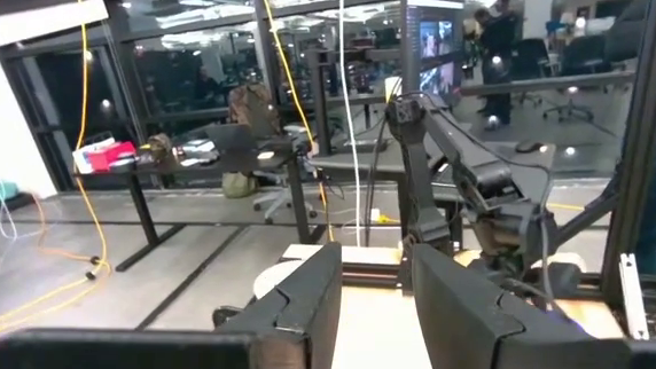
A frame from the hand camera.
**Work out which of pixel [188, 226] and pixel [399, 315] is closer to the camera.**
pixel [399, 315]

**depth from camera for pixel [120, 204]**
4.10 m

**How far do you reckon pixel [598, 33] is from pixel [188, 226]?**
3.80 m

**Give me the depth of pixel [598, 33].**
2.92 m

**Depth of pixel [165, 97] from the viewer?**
3.83 m

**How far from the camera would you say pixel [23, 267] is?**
2.99 m

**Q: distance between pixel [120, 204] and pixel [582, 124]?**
4.64 m

